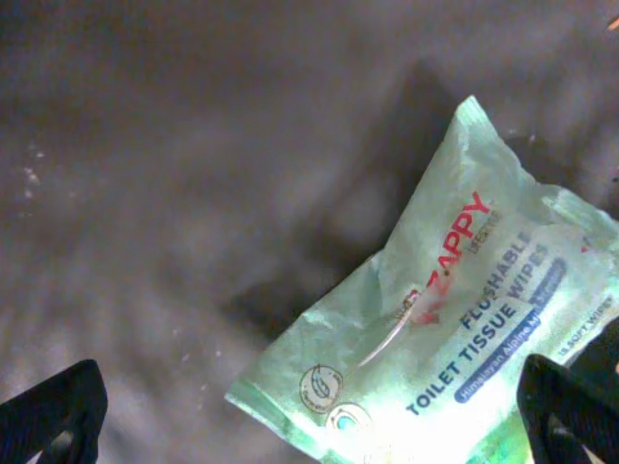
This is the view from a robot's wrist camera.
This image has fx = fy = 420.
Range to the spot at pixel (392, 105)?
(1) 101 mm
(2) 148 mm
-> (2)
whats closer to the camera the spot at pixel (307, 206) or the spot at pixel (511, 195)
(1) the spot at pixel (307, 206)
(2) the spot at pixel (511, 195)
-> (2)
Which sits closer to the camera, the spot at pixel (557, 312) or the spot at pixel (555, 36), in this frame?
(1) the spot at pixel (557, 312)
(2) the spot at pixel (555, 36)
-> (1)
